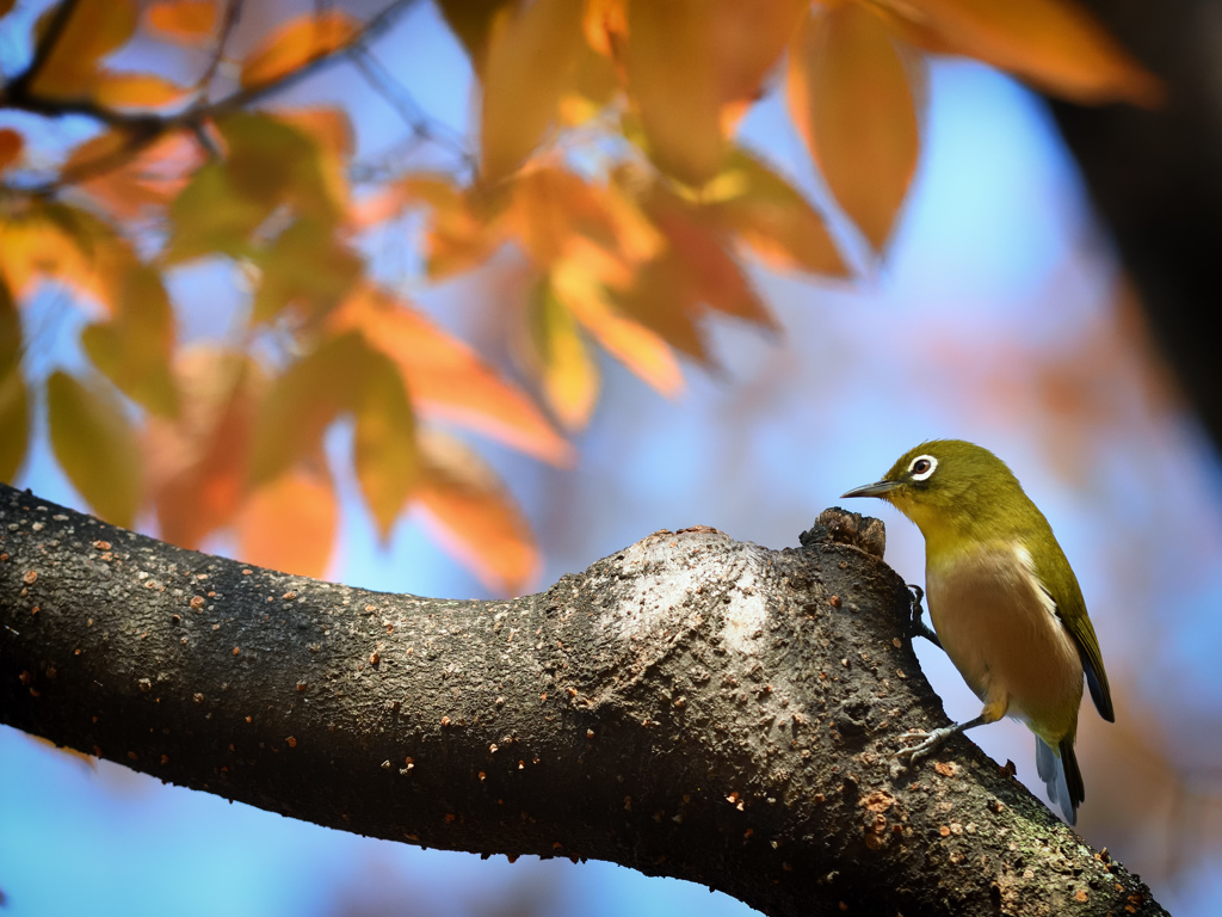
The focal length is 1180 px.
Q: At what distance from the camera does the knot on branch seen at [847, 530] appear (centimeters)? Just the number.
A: 27.8
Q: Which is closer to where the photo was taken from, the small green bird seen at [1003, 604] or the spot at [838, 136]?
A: small green bird seen at [1003, 604]
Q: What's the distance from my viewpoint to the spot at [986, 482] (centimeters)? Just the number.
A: 30.5
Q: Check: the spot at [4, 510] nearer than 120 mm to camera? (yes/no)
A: no
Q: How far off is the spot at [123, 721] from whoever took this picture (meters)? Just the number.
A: 0.260
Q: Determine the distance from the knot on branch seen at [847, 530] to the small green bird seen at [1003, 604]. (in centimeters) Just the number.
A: 4.5
